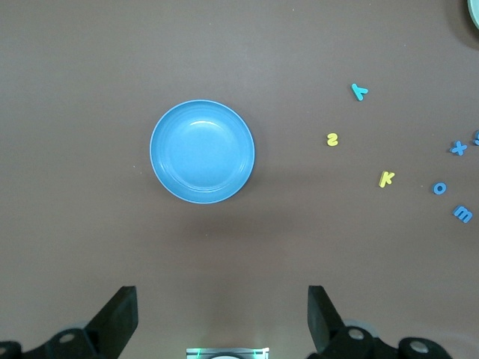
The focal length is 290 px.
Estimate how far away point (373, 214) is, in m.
0.605
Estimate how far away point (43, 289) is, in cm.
63.7
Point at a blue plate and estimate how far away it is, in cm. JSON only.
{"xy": [202, 145], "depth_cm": 56.1}
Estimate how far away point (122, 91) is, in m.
0.543
